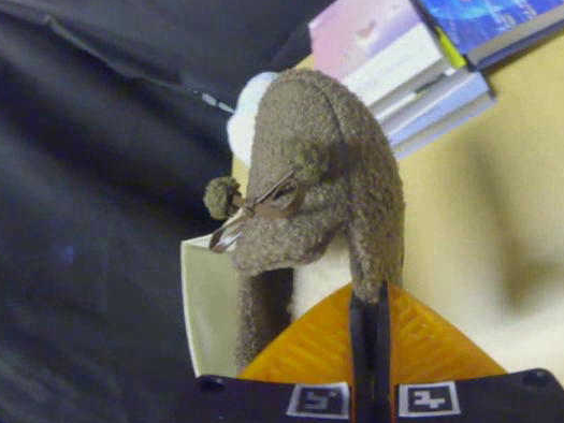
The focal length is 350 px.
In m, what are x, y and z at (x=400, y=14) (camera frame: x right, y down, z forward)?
(0.124, -0.258, 0.326)

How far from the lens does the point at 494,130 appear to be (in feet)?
1.024

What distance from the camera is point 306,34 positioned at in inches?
27.45

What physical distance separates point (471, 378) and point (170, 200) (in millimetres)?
796

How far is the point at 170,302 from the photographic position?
71.2 cm

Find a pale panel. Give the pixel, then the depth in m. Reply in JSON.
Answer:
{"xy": [210, 304], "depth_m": 0.425}

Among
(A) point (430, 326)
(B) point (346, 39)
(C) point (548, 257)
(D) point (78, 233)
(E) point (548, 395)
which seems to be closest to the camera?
(E) point (548, 395)

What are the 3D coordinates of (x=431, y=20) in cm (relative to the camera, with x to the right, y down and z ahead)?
(16.1, -25.1, 32.1)

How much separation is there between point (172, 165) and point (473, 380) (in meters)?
0.838

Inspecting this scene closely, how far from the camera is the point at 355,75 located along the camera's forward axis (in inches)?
14.35

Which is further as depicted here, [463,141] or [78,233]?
[78,233]

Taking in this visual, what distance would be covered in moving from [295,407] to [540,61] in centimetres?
40.7

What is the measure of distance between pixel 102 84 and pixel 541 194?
2.950ft

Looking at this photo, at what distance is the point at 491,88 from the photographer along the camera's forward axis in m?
0.317

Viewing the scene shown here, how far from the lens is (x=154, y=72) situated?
2.639 ft

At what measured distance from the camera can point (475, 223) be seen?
0.320 meters

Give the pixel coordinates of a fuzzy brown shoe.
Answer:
(317, 186)

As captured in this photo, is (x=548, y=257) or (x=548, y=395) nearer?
(x=548, y=395)

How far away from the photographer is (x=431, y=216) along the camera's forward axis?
365mm
